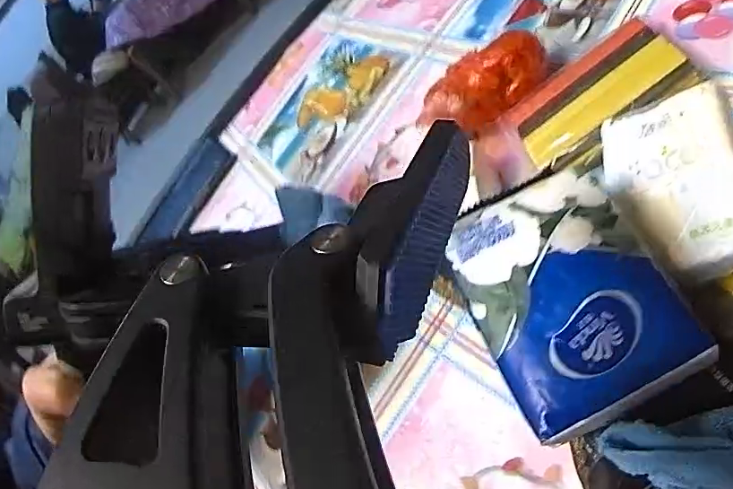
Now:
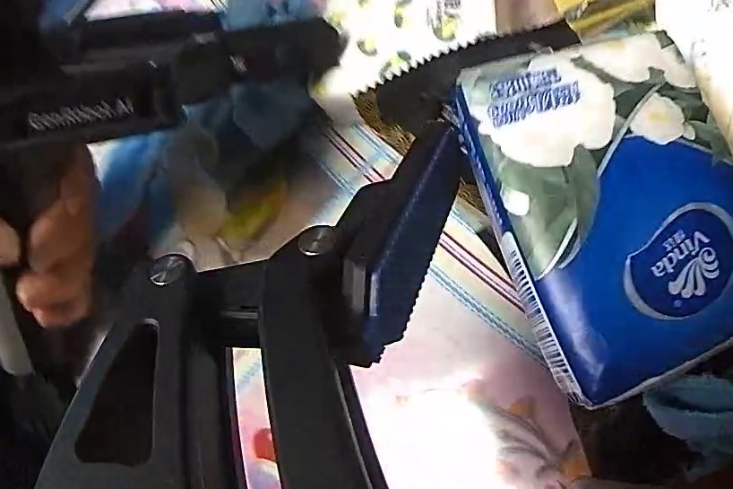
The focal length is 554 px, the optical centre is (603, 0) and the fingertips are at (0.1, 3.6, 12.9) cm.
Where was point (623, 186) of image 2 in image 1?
[547, 288]
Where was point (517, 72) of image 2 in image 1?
[474, 222]
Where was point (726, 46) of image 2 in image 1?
[654, 163]
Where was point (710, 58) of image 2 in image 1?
[643, 175]
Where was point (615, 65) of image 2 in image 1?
[540, 201]
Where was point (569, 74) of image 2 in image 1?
[507, 216]
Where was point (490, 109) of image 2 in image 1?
[458, 251]
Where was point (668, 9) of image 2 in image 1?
[610, 144]
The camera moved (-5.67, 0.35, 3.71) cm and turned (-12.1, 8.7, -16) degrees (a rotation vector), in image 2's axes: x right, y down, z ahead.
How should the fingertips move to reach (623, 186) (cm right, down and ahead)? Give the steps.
In image 1: (547, 288)
Lens distortion: too large to triangulate
Depth ≈ 10.1 cm
Right of the camera = (x - centre x) · depth / focal length = (623 - 603) · 10.1 / 554 = 0.4 cm
Down from the camera = (y - centre y) · depth / focal length = (186 - 0) · 10.1 / 554 = 3.4 cm
Offset = (right, down, depth) - fingertips = (0.4, 3.4, 10.1) - (0.1, 3.6, 12.9) = (0.3, -0.2, -2.8) cm
Between the fingers? maybe
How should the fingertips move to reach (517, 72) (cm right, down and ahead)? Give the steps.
In image 1: (474, 222)
Lens distortion: too large to triangulate
Depth ≈ 11.7 cm
Right of the camera = (x - centre x) · depth / focal length = (517 - 603) · 11.7 / 554 = -1.8 cm
Down from the camera = (y - centre y) · depth / focal length = (72 - 0) · 11.7 / 554 = 1.5 cm
Offset = (right, down, depth) - fingertips = (-1.8, 1.5, 11.7) - (0.1, 3.6, 12.9) = (-1.9, -2.1, -1.2) cm
Between the fingers? no
